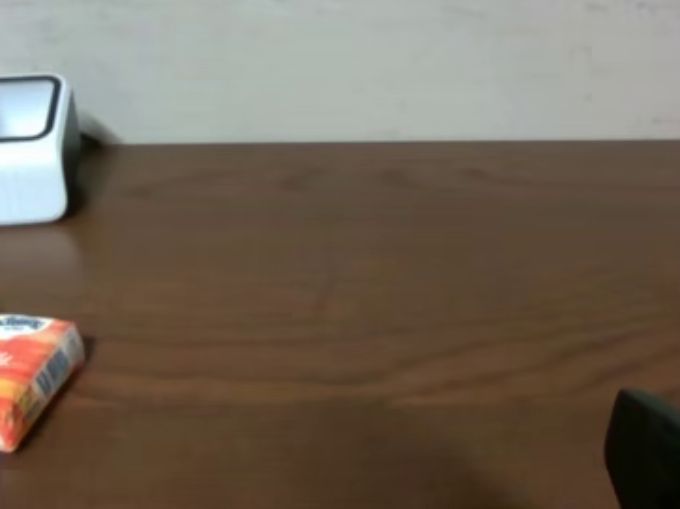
Judging by eye, point column 504, row 453 is 11.9 inches from the camera.
In the real scene, point column 645, row 485 and point column 504, row 453 are separated by 8.8 inches, point to point.
Weighing point column 645, row 485 against point column 298, row 81 for camera distance, the nearer is point column 645, row 485.
From the viewpoint, point column 375, row 90 is farther than point column 632, row 382 by approximately 9.8 inches.
